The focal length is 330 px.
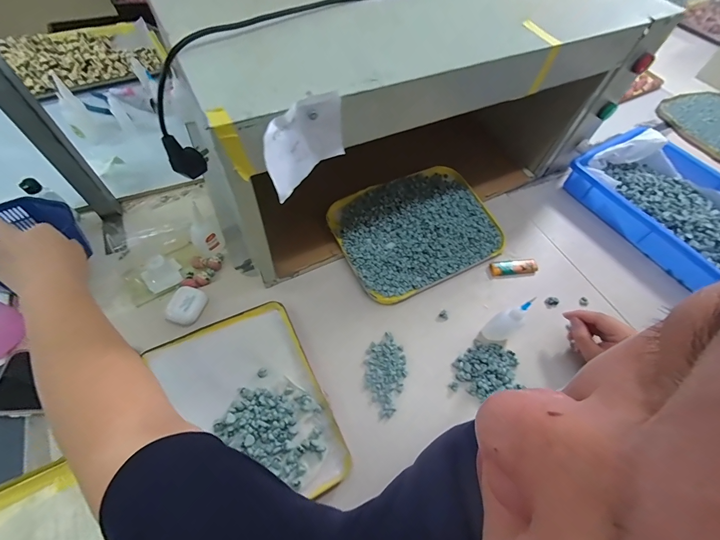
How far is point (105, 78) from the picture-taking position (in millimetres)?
744

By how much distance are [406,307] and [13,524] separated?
0.501 m

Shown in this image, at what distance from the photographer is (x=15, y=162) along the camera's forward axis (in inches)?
24.46

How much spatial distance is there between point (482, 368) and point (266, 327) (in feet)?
1.001

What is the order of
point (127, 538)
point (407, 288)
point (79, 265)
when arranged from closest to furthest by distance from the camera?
point (127, 538)
point (79, 265)
point (407, 288)

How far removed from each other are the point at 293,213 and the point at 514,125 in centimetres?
42.3

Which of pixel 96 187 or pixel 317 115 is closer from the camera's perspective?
pixel 317 115

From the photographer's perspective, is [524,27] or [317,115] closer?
[317,115]

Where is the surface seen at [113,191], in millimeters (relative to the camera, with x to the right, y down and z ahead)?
(-433, -137, 575)

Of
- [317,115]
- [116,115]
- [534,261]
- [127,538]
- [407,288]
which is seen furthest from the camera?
[116,115]

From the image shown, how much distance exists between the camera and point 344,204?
578 mm

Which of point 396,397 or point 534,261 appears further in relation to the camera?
point 534,261

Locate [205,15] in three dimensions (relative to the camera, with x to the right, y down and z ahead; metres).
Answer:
(-0.162, -0.267, 0.344)

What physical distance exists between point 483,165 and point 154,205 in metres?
0.648

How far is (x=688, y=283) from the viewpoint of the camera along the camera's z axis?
0.557m

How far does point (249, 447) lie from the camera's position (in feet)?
1.245

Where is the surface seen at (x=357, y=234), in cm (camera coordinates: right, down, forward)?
(-0.3, -5.9, 54.1)

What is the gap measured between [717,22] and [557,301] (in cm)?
154.7

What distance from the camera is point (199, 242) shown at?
0.510 metres

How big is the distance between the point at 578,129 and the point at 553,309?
37.4cm

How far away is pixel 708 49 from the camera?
1.153 meters

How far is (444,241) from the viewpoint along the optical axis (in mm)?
550

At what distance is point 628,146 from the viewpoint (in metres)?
0.663
